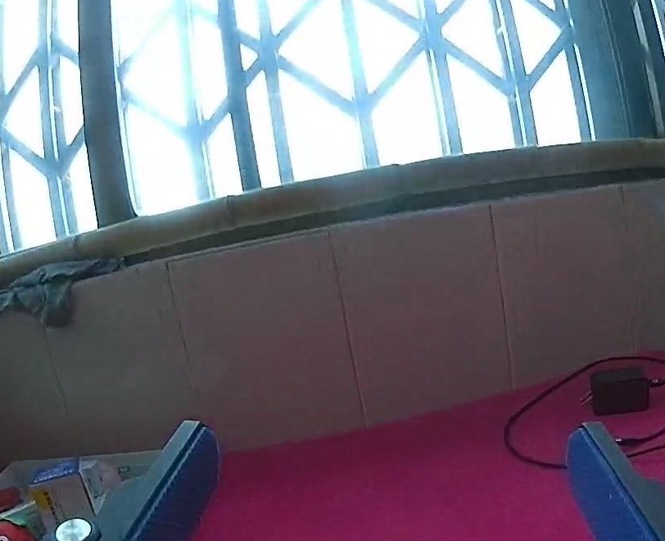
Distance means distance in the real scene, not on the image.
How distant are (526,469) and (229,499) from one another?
0.315 meters

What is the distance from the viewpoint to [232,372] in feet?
1.994

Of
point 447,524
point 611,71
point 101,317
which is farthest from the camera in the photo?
point 611,71

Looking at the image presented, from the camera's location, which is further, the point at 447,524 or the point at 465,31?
the point at 465,31

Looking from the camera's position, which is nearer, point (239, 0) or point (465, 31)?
point (239, 0)

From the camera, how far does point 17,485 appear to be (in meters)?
0.540

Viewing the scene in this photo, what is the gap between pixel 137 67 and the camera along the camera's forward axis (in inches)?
30.18

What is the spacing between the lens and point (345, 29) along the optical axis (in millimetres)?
789

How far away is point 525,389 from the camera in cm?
61.9

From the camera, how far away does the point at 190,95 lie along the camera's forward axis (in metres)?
0.782

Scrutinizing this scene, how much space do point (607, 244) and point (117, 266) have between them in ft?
2.125

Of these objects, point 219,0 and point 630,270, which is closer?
point 630,270

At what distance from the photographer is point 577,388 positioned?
58.5 centimetres

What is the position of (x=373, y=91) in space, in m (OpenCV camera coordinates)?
(0.063, -0.298, 0.804)

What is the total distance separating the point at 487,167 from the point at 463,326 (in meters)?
0.213

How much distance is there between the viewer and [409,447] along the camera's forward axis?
0.549 m

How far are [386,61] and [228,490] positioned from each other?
691 millimetres

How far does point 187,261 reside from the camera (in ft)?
1.938

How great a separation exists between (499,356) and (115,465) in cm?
50.4

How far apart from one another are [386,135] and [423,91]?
10.2cm

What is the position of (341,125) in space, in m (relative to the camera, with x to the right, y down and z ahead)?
(0.012, -0.238, 0.810)

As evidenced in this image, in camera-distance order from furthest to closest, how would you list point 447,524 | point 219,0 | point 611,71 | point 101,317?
point 611,71 → point 219,0 → point 101,317 → point 447,524

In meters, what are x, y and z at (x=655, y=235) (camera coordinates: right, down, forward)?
(0.458, -0.054, 0.614)
